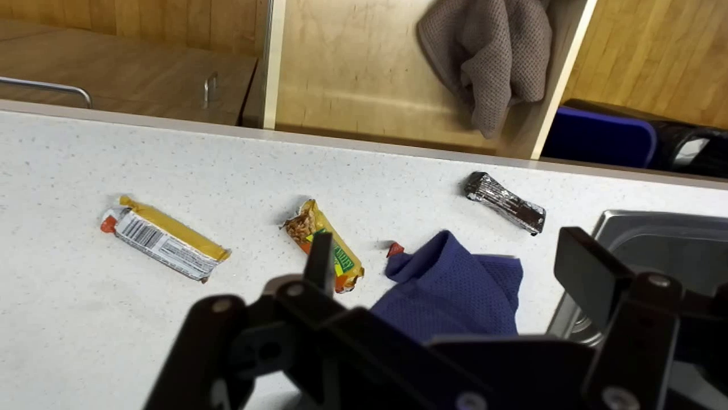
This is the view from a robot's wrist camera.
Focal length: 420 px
The yellow-green granola bar at column 344, row 257 sits 0.472 meters from the camera.
The breadth of the yellow-white bar at column 165, row 239 is about 0.045 meters.
The dark brown bar at column 504, row 203 sits 0.478 meters from the camera.
Relative to the camera, the crumpled blue cloth sits at a depth of 0.501 meters.
The yellow-white bar at column 165, row 239 sits 0.421 meters from the camera.
